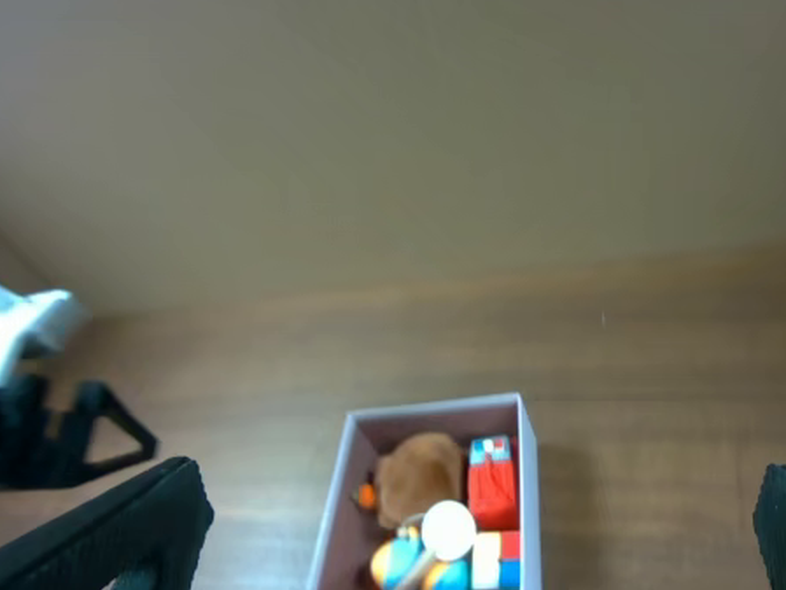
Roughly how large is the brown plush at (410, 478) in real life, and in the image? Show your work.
Actual size ≈ 9.4 cm
Opposite edges: (376, 494), (463, 456)
Size in the image = sqrt((463 - 376)^2 + (494 - 456)^2) = 95 px
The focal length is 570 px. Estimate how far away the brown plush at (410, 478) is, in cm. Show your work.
Distance from the camera = focal length * actual size / size in the image = 570 * 9.4 / 95 = 56.4 cm
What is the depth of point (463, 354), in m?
0.753
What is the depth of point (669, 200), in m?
0.723
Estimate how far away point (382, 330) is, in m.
0.827
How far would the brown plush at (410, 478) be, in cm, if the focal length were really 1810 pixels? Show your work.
Distance from the camera = focal length * actual size / size in the image = 1810 * 9.4 / 95 = 179.1 cm
